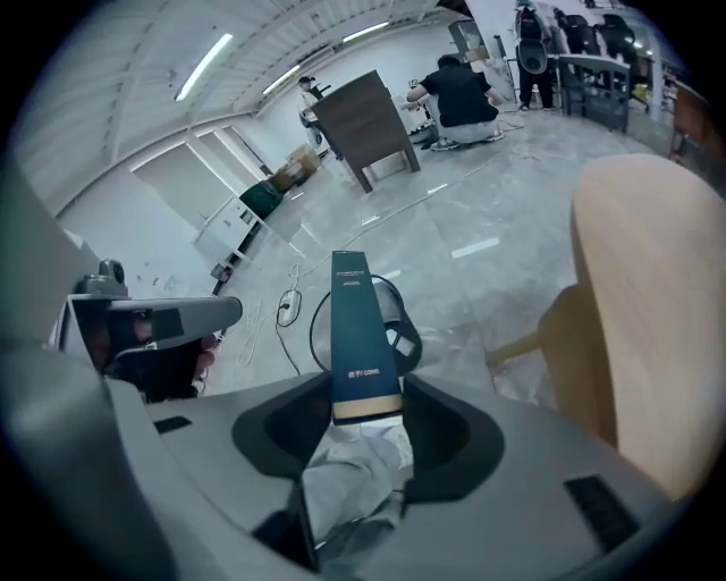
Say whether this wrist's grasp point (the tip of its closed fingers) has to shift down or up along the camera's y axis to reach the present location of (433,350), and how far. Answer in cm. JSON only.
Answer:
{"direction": "down", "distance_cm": 12.2}

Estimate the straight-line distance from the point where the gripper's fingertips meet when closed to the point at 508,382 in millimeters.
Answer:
472

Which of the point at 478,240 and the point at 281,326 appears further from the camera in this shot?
the point at 281,326

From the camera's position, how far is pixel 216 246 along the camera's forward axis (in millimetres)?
1967

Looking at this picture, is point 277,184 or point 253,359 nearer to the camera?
point 253,359

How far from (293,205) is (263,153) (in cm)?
312.6

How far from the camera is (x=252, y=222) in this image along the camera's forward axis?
95.01 inches

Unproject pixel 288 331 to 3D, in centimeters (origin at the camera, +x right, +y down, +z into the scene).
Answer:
(-41.4, 21.4, 84.5)

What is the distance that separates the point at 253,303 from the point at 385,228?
116.6 centimetres

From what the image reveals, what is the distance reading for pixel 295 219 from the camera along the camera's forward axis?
1.800m

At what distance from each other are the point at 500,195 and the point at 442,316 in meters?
0.670

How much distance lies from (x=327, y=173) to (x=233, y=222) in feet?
5.491

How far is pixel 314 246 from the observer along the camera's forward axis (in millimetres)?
1176

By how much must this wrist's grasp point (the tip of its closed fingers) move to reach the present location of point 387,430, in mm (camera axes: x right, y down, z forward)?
(61, 325, 282)

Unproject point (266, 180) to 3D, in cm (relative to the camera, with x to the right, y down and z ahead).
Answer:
(-186.0, -202.9, 256.3)

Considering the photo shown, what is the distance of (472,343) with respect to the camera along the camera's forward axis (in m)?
0.432

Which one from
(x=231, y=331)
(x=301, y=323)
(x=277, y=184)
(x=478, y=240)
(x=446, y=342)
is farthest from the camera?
(x=277, y=184)

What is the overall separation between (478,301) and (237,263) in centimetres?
300.7

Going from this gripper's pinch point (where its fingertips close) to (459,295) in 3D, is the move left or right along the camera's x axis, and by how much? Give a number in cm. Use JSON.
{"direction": "right", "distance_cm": 31.0}

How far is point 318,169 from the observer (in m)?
3.045

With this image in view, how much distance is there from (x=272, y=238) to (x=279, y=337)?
1.504 meters

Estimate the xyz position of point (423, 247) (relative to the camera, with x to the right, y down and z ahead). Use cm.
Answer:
(23.9, -18.4, 69.6)

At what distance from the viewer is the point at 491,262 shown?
20.32 inches

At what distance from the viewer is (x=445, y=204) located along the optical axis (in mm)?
768

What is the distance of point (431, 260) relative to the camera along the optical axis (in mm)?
644

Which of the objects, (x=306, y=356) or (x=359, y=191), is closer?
(x=306, y=356)

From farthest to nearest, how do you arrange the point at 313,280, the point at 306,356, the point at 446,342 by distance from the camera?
the point at 313,280 → the point at 306,356 → the point at 446,342
